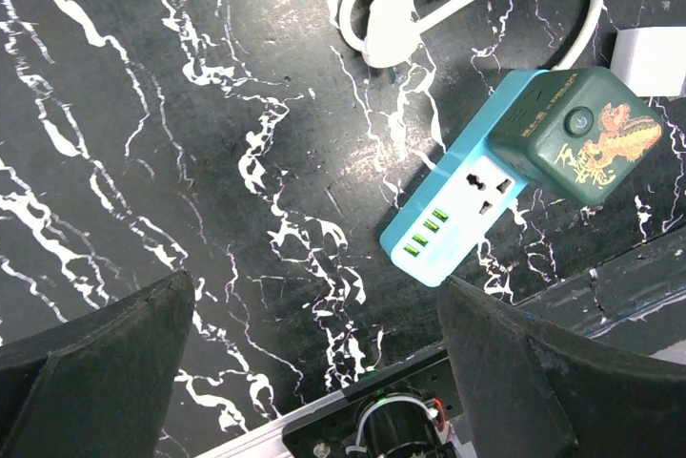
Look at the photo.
Input: If the wrist camera were aimed at the strip at (458, 215), which way should it pan to aim at the adapter at (582, 134), left or right?
[A] right
[B] left
Output: A
Input: If a push sent the adapter at (582, 134) sliding away from the strip at (458, 215), which direction would it head from the camera's viewpoint, right or left?
[A] left
[B] right
Output: B
